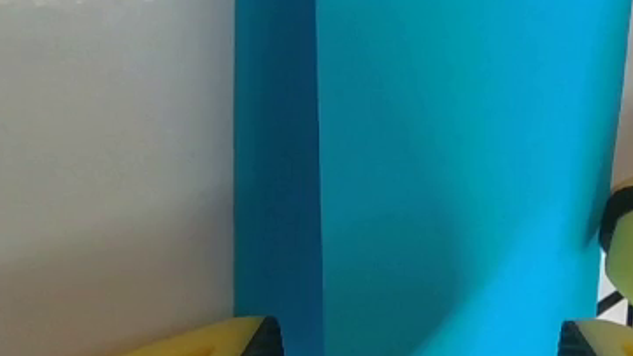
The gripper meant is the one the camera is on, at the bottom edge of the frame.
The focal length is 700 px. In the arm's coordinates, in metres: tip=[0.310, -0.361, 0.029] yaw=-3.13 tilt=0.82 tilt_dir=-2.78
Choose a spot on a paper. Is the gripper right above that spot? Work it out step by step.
Paper: pixel (449, 23)
Going straight down, the gripper lands at: (366, 319)
Error right in the image ≈ 0.018 m
Error up in the image ≈ 0.042 m
Image right, in the arm's axes = (cos(yaw), sin(yaw)) = (cos(-3.13), sin(-3.13)) = (-1.000, -0.012)
Image up, in the arm's axes = (-sin(yaw), cos(yaw)) = (0.012, -1.000)
Move = error right * image right + error up * image up = 0.018 * (-1.000, -0.012) + 0.042 * (0.012, -1.000) = (-0.017, -0.042) m
Goal = tip + move = (0.310, -0.361) + (-0.017, -0.042) = (0.293, -0.403) m
Distance to move = sqrt((-0.017)^2 + (-0.042)^2) = 0.045 m
Lined up (within 0.02 m)? 0.045 >= 0.02, so no
